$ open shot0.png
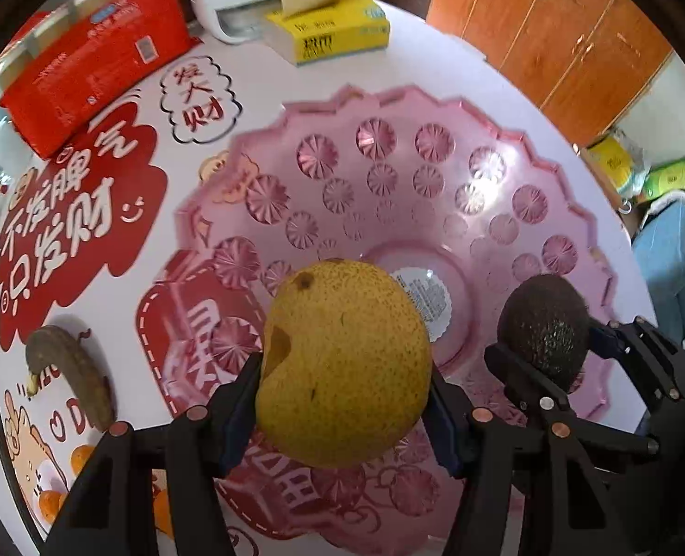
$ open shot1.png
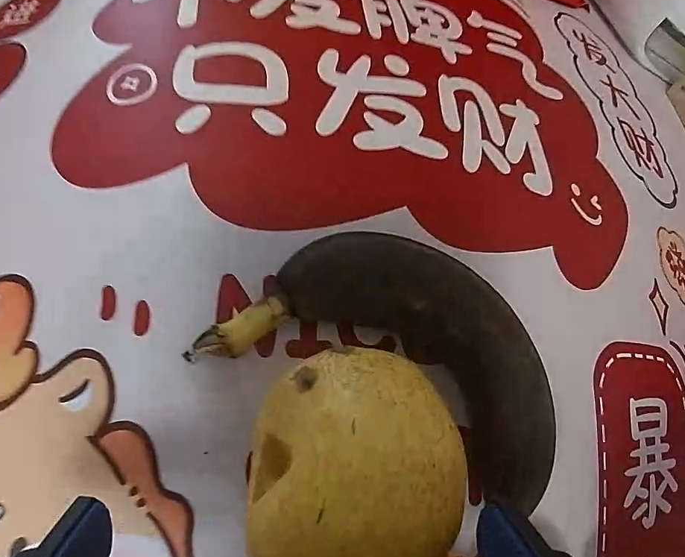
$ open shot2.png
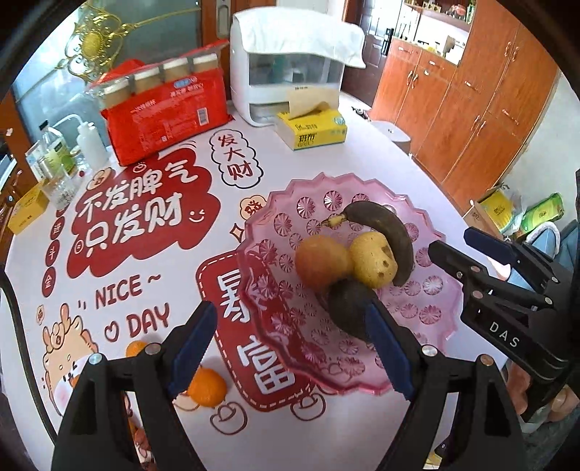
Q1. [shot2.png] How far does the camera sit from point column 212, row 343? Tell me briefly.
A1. Close to 23.4 cm.

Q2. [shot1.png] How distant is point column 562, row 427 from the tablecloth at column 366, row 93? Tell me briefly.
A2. Estimated: 18.7 cm.

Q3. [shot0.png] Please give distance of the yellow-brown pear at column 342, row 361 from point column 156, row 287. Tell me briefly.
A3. Looks like 17.4 cm.

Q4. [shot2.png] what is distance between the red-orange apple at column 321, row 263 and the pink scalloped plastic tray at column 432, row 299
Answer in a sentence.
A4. I'd say 15.9 cm.

